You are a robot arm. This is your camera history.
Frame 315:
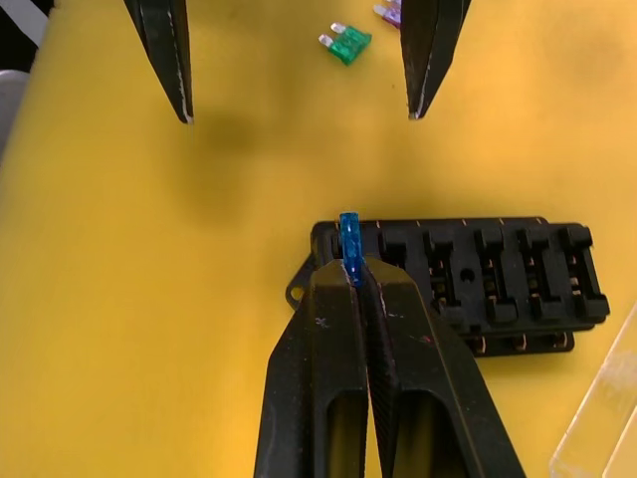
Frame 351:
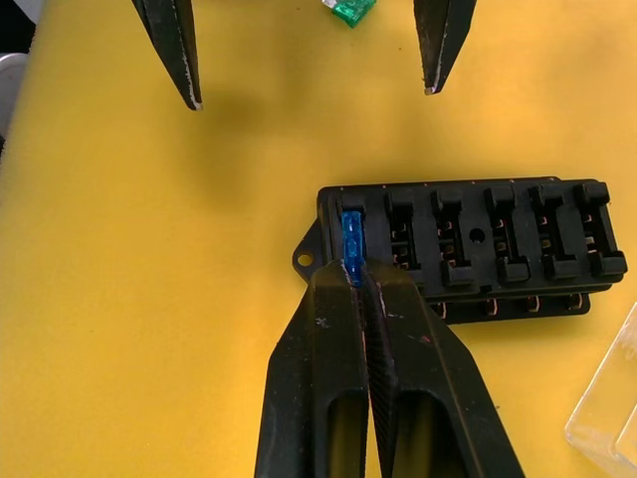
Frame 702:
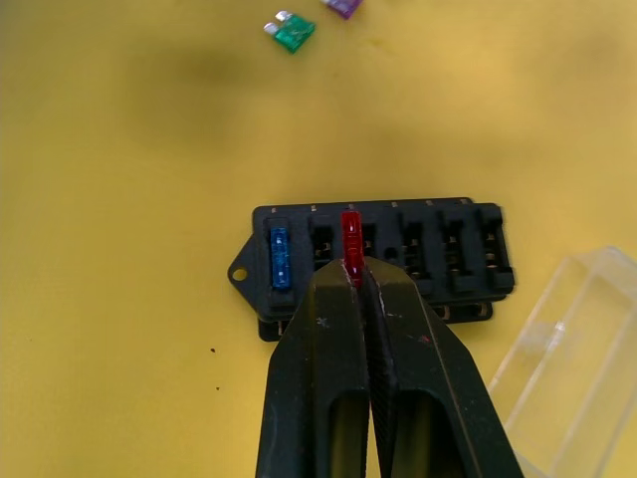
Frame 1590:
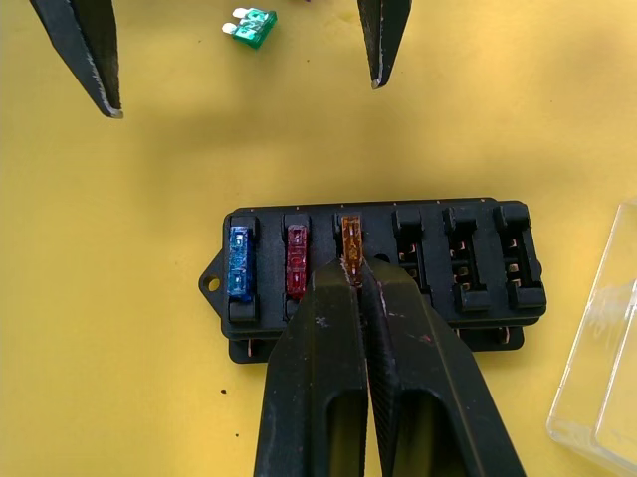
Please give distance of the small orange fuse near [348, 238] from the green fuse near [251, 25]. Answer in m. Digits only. 0.107
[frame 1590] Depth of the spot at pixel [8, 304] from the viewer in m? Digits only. 0.131
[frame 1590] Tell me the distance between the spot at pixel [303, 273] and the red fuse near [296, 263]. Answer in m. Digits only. 0.004
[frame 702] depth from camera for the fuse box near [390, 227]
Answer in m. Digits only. 0.147
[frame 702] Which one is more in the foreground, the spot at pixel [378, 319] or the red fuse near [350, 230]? spot at pixel [378, 319]
